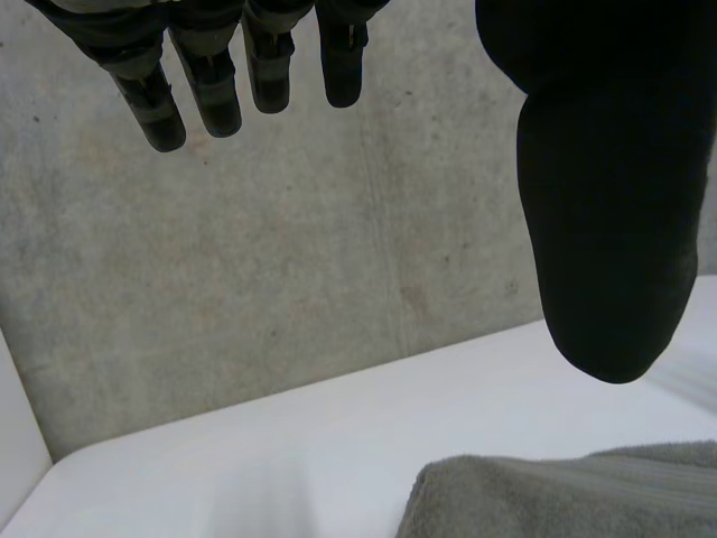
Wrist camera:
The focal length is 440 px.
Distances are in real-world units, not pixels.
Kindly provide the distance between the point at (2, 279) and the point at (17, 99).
24.2 centimetres
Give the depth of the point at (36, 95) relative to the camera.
57.1 centimetres
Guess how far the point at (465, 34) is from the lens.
68.4 centimetres
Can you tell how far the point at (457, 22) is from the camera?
67.8 centimetres
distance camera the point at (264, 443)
58.5 centimetres
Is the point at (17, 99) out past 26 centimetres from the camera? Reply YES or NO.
YES
